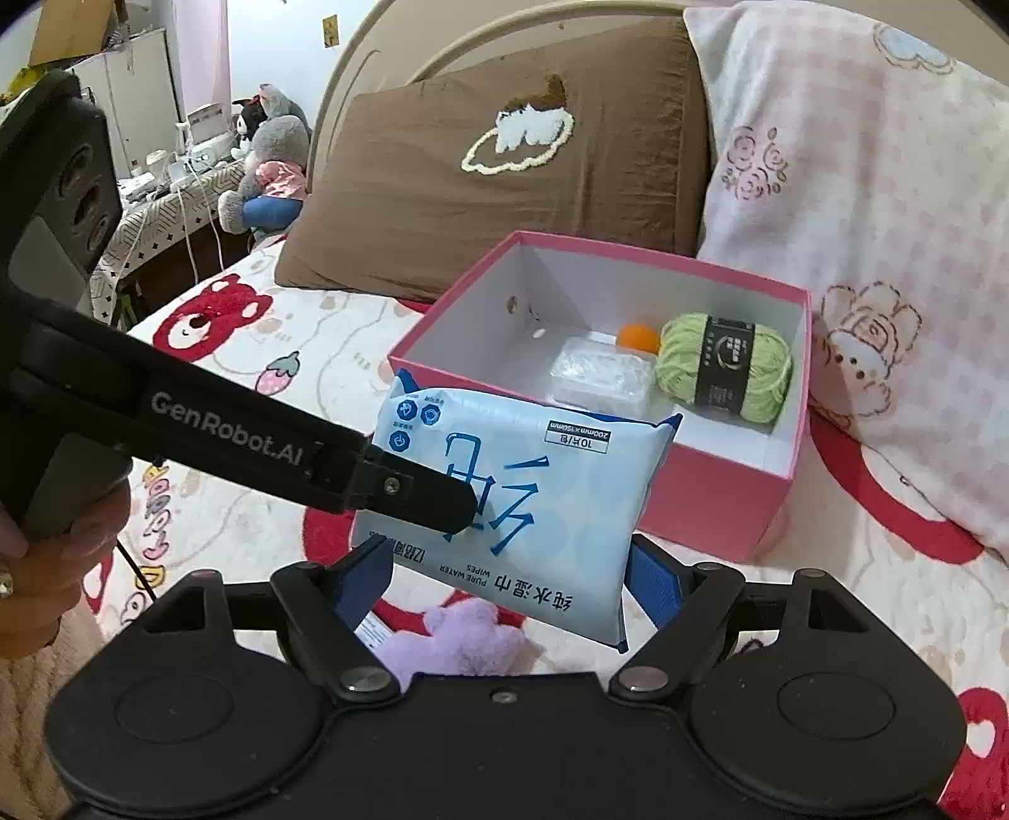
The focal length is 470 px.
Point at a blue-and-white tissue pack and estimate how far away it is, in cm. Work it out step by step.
Pixel: (559, 482)
Edges: (485, 598), (533, 403)
Apparent size = sqrt((533 - 485)**2 + (598 - 403)**2) = 201 px
True size ~ 6.4 cm
Depth = focal length * true size / apparent size = 470 * 6.4 / 201 = 15.0 cm
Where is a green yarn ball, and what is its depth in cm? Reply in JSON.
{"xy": [678, 366], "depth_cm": 35.5}
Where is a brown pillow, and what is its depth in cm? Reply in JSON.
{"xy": [394, 220], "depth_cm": 53.8}
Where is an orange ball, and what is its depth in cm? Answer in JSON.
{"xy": [639, 337], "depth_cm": 40.9}
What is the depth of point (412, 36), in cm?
54.5
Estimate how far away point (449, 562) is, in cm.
15.2
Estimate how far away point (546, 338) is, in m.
0.479
